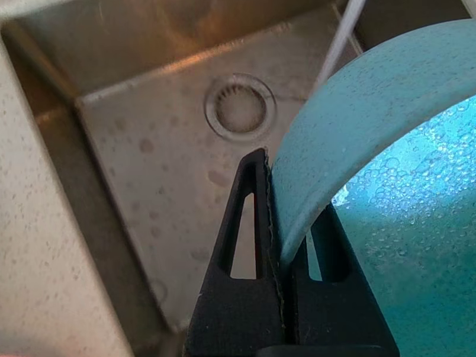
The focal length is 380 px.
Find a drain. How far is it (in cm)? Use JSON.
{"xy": [239, 102], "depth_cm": 61.9}
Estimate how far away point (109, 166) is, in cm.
57.1
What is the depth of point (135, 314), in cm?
42.0
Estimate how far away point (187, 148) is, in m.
0.59
